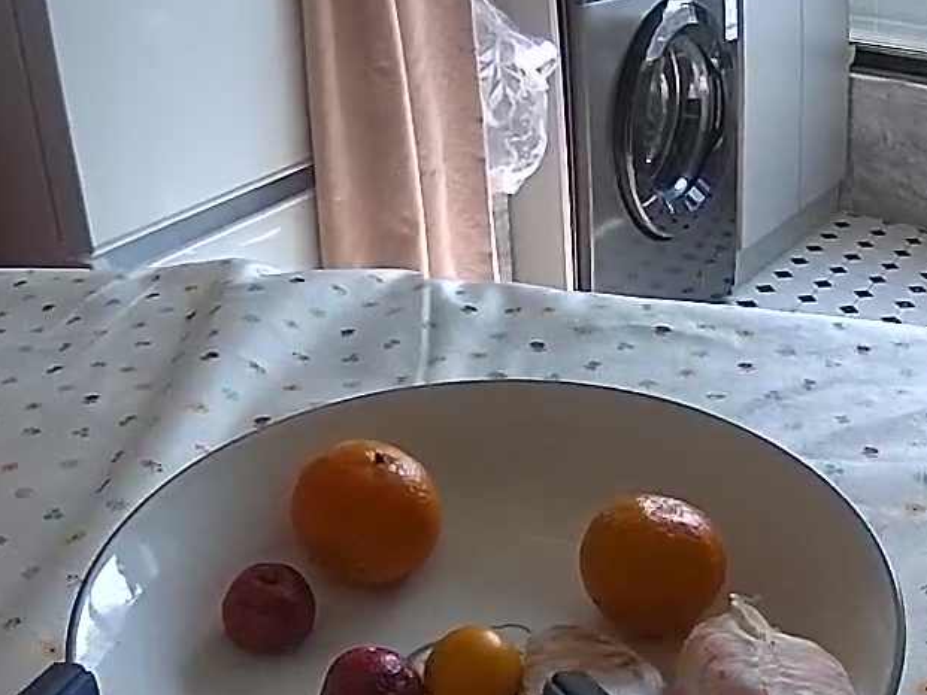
Someone wants to drag the oranges to the plate near (163, 571). Do they drag it right or left in the picture?
Answer:
left
Estimate the width of one of the red fruits: is it below 1.6 centimeters? Answer yes or no.
Answer:
No
Identify the direction, left or right, in which the red fruits must move to be horizontally centred in the picture.
Answer:
right
